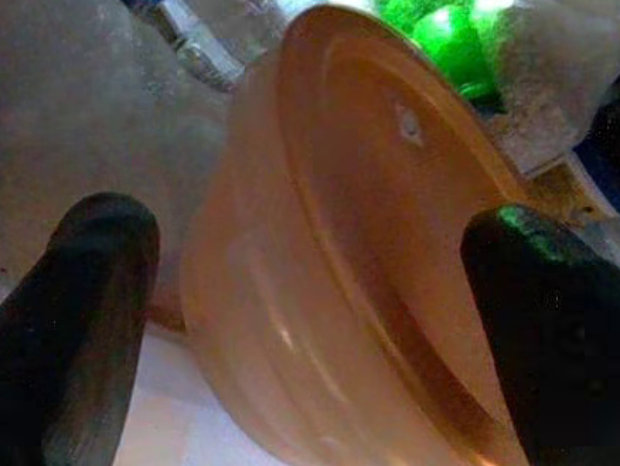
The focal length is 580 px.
How much farther than the spot at (40, 380) is the spot at (534, 153) from the camera? 27.8 cm
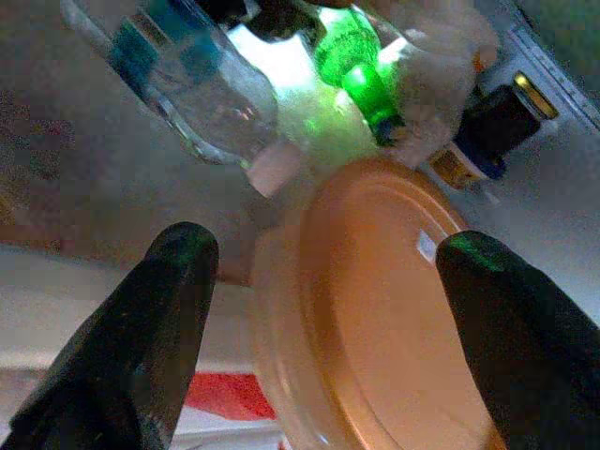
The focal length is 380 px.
How much farther than the spot at (393, 430) is the spot at (563, 92) from the camera? 28.4 cm
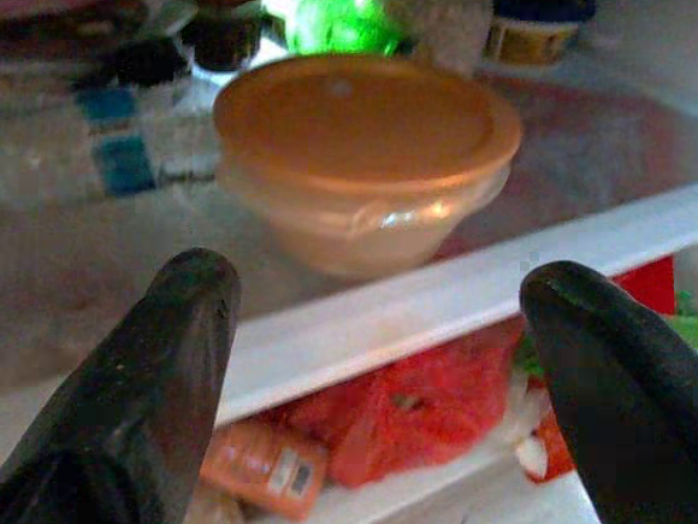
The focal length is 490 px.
How much farther than the plastic bottle at (95, 155) is the spot at (694, 116) from the camera? 13.0 cm
